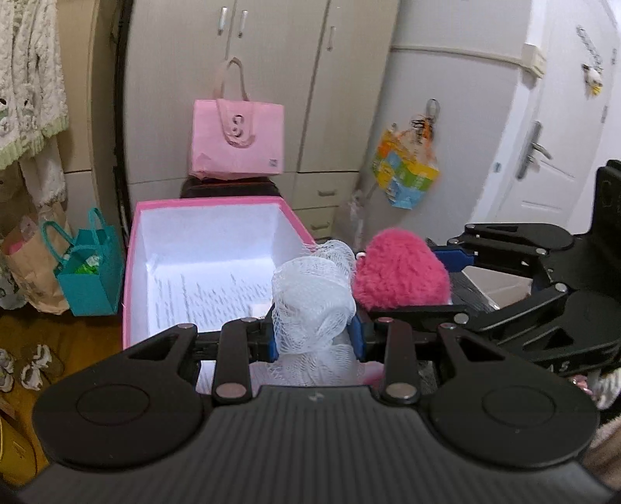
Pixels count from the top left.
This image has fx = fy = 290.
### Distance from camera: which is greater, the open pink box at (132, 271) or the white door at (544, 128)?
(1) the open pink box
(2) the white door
(2)

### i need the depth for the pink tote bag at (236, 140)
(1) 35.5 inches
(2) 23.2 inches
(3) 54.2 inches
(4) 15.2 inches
(1)

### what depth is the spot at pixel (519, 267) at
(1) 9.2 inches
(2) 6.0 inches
(2)

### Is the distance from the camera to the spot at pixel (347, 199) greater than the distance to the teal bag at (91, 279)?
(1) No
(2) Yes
(2)

